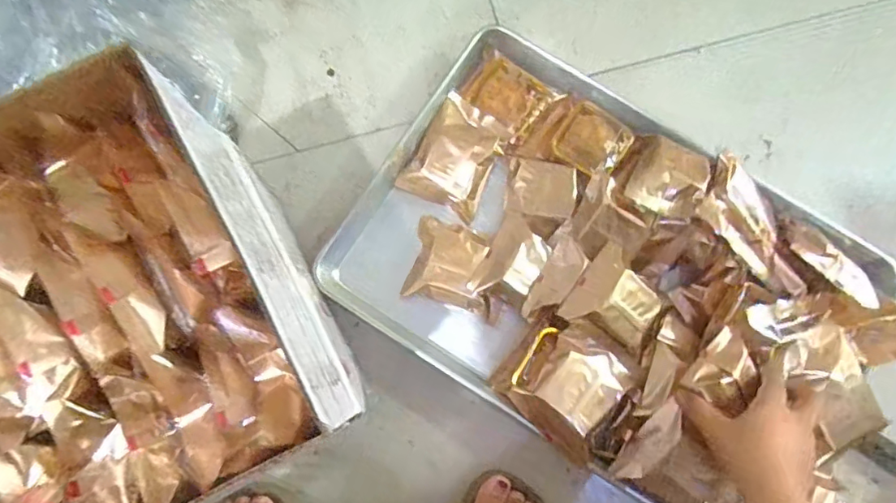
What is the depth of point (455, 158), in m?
0.643
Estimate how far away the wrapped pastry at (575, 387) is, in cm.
60.2
